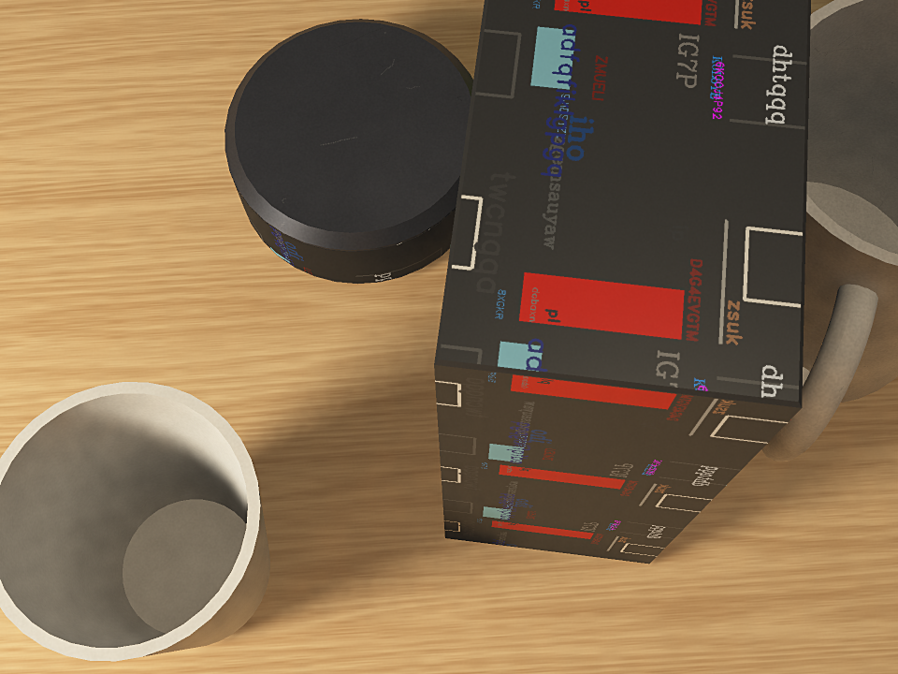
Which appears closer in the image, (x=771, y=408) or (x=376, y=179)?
(x=771, y=408)

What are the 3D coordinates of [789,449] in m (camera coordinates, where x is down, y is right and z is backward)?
(0.030, 0.090, -0.303)

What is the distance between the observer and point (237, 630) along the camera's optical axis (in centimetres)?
34.8

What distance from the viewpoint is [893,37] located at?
31.6 centimetres

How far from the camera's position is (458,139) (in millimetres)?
366

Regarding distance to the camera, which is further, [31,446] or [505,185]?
[31,446]

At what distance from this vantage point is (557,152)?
213 mm

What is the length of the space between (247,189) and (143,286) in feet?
0.181

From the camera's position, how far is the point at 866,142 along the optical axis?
365 millimetres

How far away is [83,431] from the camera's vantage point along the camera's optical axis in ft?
0.980

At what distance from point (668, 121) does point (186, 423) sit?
0.499 feet

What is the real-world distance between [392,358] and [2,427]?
12.7cm

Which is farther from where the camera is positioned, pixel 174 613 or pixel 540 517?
pixel 174 613

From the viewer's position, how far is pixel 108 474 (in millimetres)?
322

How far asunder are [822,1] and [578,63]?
24.5 cm

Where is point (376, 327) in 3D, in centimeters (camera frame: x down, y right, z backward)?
(-0.3, -2.4, -38.2)

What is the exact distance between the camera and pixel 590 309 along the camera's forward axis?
0.202m
